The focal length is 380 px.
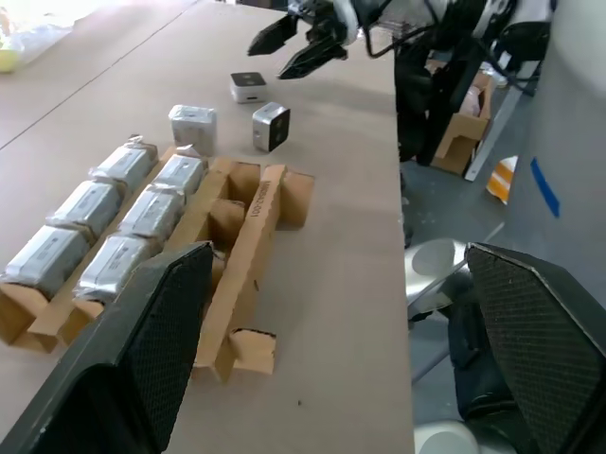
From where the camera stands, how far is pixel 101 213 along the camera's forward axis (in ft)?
0.810

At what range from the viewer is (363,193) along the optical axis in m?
0.356

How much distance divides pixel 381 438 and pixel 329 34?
1.266ft

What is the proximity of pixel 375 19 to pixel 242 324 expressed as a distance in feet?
1.233

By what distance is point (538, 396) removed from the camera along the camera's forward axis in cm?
7.3

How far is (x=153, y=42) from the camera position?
0.552 m

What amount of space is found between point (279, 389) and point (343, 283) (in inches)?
3.58

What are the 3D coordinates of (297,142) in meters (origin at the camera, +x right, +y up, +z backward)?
(-0.008, 0.095, -0.404)

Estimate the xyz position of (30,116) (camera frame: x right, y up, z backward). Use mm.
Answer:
(-288, 119, -386)

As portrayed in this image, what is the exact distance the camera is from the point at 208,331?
0.671 ft

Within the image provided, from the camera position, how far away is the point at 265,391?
21.7 centimetres

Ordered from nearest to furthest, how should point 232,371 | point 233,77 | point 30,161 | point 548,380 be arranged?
point 548,380 < point 232,371 < point 30,161 < point 233,77

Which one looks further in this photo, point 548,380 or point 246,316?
point 246,316

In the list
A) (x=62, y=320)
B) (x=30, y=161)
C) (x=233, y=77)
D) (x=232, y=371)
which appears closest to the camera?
(x=62, y=320)

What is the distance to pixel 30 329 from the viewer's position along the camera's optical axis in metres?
0.197

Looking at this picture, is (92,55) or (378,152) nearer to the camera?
(378,152)

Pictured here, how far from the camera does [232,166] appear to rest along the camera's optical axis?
11.68 inches

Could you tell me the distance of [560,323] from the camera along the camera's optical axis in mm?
67

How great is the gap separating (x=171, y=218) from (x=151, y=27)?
0.489m

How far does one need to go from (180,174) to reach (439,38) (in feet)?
1.211

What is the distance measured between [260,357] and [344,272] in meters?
0.101

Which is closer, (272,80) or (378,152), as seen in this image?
(378,152)

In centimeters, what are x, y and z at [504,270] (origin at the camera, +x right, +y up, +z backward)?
(4.5, -0.9, -8.5)
